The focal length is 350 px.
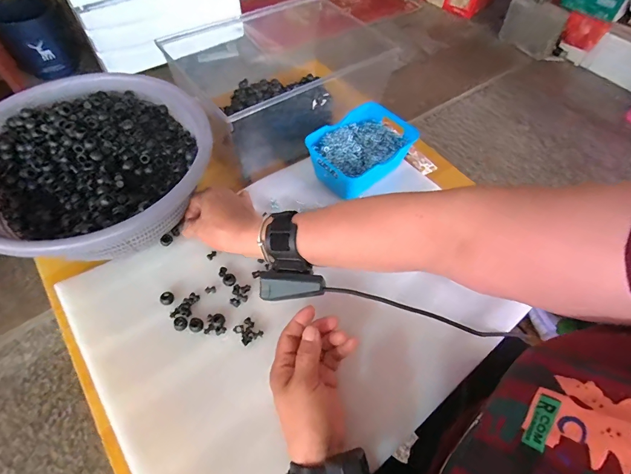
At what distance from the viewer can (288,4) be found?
596 millimetres

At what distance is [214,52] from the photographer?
62.92 inches

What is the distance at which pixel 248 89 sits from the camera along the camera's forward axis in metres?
0.62

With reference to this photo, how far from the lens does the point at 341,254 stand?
351mm

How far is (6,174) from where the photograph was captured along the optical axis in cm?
43.3

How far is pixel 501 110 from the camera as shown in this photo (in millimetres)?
1498

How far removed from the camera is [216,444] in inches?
12.82

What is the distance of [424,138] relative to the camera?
141.5 cm

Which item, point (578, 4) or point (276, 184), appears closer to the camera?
point (276, 184)

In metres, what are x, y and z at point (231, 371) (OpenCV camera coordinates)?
(-0.089, 0.143, 0.371)

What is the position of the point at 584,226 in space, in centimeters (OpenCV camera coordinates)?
(16.8, -0.7, 21.9)

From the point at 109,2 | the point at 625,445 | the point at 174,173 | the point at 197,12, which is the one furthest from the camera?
the point at 197,12

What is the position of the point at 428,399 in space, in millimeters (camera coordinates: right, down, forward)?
(125, 178, 385)

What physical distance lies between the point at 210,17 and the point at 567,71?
67.82 inches

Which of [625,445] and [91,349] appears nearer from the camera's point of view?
[625,445]

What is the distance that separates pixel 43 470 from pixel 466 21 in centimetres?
264.5

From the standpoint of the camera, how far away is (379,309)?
1.356 ft

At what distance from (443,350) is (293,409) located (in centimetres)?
19.1

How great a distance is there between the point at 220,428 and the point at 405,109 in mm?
1872

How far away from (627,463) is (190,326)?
372mm

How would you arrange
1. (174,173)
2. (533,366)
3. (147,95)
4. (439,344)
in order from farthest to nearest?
(147,95) > (174,173) > (439,344) > (533,366)

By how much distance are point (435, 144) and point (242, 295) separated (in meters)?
1.23

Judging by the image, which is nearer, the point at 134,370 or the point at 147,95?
the point at 134,370
